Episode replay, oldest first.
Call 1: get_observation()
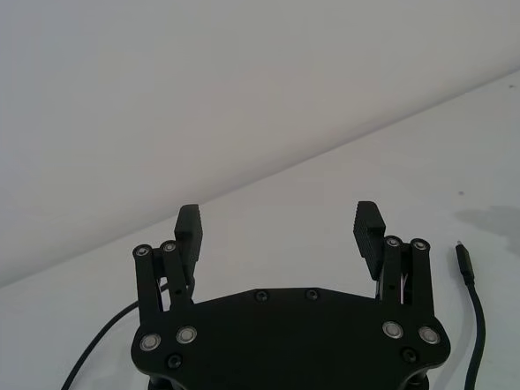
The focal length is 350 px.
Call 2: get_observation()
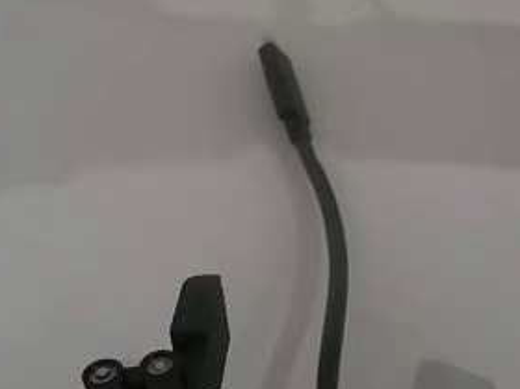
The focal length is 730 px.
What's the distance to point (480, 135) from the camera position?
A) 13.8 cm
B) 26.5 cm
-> B
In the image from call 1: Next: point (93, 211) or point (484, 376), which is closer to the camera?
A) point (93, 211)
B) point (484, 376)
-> B
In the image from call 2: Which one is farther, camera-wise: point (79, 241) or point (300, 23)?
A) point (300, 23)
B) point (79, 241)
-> A
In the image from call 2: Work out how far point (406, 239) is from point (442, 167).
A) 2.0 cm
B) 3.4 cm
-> B
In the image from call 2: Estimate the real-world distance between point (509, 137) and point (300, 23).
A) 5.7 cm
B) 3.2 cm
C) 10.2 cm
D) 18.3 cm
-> C
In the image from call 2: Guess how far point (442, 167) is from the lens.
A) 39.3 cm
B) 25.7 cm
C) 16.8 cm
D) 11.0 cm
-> B
